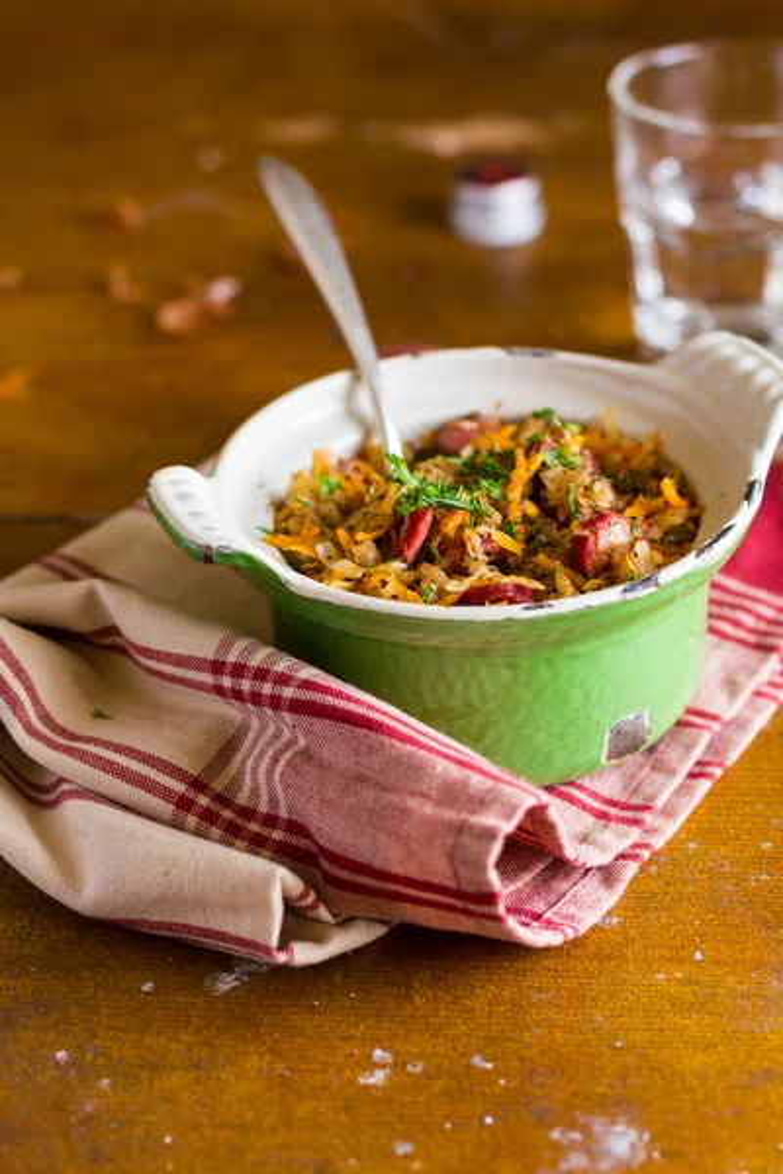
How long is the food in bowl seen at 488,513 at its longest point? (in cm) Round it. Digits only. 13
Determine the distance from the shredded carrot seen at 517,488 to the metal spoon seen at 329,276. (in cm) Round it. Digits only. 15
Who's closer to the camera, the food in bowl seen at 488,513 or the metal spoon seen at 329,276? food in bowl
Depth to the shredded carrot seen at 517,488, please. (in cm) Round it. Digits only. 75
